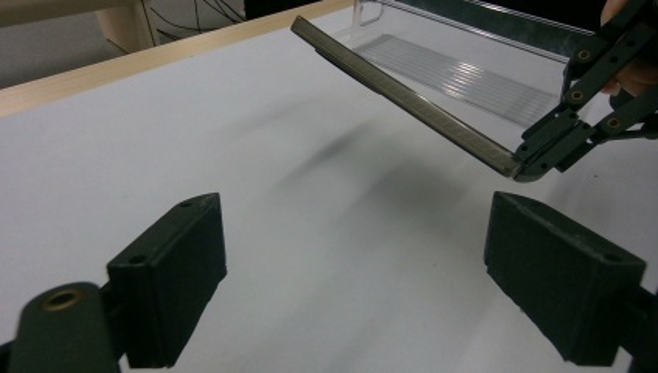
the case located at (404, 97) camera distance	182 mm
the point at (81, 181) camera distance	250 mm
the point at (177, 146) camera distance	287 mm
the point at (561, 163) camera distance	180 mm
